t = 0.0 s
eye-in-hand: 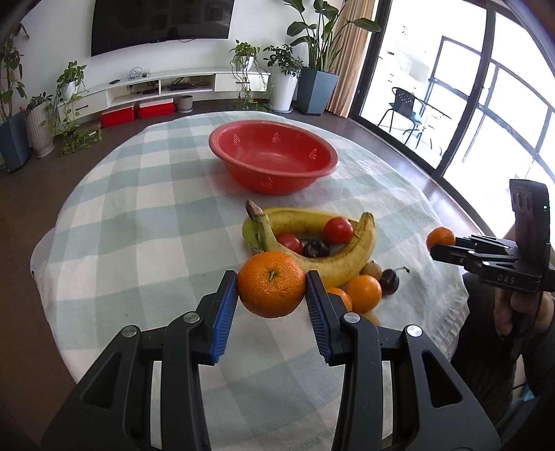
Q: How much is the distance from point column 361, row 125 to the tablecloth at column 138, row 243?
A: Approximately 287.8 cm
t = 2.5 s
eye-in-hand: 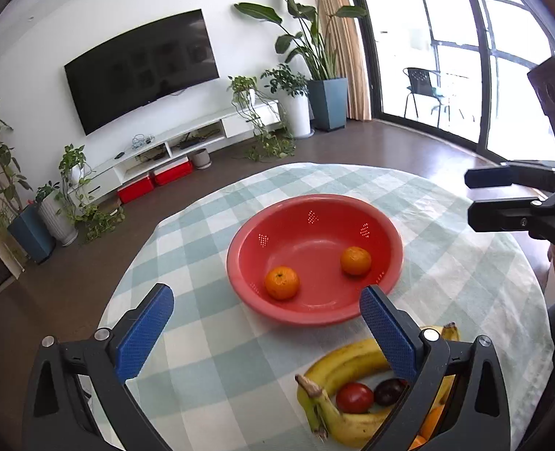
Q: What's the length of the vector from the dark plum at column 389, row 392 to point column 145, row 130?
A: Approximately 227.1 cm
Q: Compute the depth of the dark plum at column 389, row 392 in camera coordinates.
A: Approximately 14.4 cm
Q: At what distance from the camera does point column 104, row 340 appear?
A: Approximately 5.3 cm
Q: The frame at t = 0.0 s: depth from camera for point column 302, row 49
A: Approximately 185.1 cm
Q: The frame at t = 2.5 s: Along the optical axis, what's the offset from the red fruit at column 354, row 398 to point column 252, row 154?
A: Approximately 179.3 cm
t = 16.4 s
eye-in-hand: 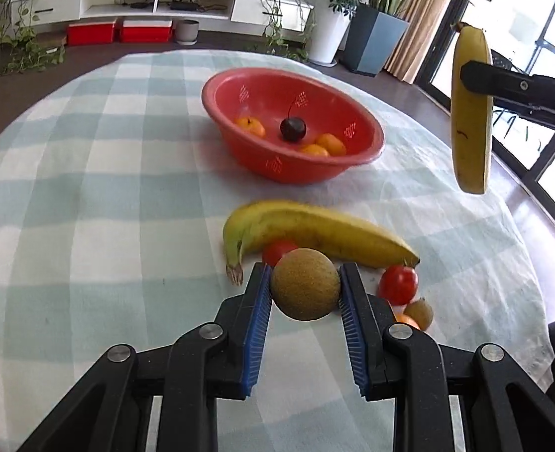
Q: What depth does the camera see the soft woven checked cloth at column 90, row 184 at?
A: Approximately 24.9 cm
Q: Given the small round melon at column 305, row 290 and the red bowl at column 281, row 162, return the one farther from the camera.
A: The red bowl
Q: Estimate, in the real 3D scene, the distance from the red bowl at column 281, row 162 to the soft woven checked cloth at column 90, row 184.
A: Approximately 18.2 cm
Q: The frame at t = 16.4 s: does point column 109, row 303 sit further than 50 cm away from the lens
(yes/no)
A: No
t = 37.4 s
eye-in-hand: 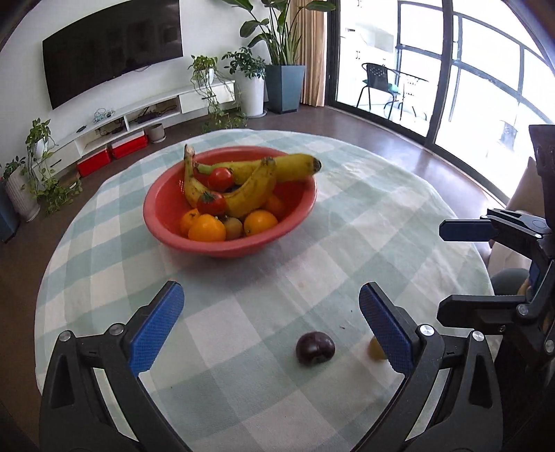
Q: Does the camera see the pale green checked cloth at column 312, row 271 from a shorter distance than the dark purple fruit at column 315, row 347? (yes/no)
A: No
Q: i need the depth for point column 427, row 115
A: Approximately 190.7 cm
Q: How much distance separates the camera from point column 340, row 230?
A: Approximately 27.1 cm
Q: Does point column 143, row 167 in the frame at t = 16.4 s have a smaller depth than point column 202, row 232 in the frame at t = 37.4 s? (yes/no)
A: No
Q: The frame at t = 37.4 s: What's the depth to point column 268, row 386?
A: Approximately 14.5 cm
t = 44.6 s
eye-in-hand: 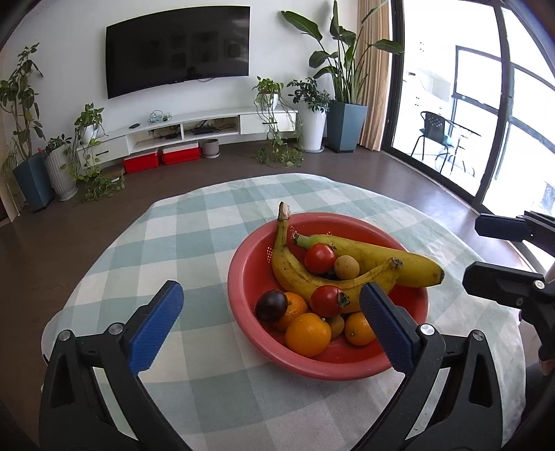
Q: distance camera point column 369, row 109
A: Approximately 207.4 cm
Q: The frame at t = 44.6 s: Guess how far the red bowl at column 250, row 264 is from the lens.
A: Approximately 21.4 cm
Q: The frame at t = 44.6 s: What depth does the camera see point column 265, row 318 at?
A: Approximately 17.4 cm
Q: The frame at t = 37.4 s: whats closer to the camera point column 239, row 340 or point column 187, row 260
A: Point column 239, row 340
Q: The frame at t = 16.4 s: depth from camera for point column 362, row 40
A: Approximately 194.4 cm
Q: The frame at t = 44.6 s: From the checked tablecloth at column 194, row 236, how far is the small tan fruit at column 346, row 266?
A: Approximately 22.8 cm
